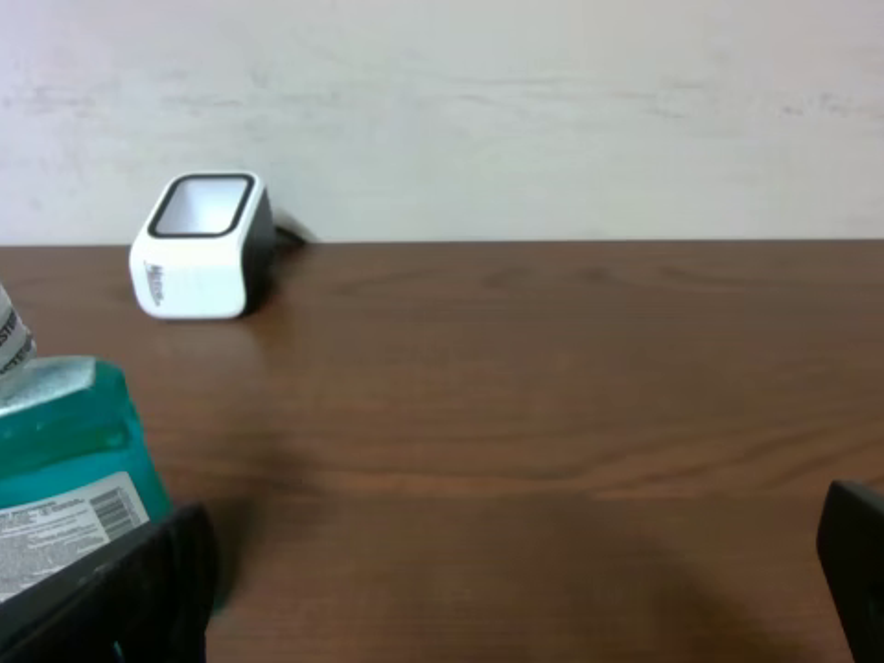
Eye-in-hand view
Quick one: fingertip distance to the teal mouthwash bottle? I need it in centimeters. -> roughly 17 centimetres
